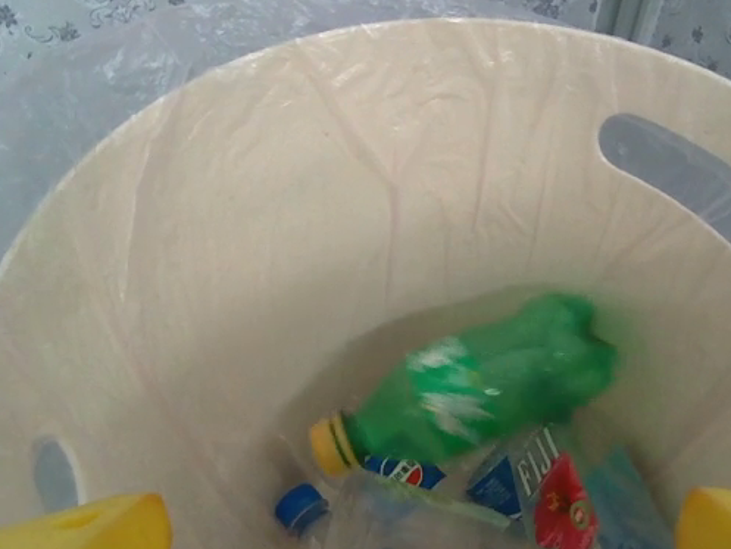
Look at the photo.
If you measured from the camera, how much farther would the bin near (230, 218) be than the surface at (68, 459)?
73 millimeters
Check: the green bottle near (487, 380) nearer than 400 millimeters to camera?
Yes
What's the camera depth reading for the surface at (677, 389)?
257 millimeters
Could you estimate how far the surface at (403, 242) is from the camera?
296 millimeters
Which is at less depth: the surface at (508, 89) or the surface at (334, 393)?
The surface at (508, 89)
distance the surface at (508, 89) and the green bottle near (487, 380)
142 millimeters
